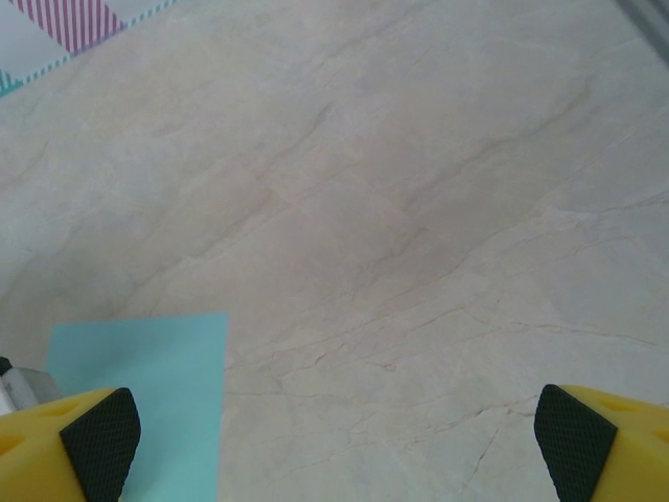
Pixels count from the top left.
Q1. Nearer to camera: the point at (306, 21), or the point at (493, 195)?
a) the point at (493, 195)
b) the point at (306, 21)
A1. a

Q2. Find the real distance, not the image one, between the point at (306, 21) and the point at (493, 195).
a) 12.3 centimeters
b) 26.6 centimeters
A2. b

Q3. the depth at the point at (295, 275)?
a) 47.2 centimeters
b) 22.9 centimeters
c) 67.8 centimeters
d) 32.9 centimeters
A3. d

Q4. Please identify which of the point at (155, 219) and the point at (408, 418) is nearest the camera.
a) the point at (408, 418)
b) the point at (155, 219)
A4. a

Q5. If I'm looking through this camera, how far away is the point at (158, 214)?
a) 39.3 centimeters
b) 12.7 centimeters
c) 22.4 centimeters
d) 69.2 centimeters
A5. a

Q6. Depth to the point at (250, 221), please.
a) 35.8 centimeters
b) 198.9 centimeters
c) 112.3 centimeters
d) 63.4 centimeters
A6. a

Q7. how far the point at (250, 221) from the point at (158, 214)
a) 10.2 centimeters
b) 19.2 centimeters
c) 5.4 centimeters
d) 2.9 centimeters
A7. a

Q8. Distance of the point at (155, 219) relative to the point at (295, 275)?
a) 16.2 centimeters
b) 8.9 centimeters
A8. a

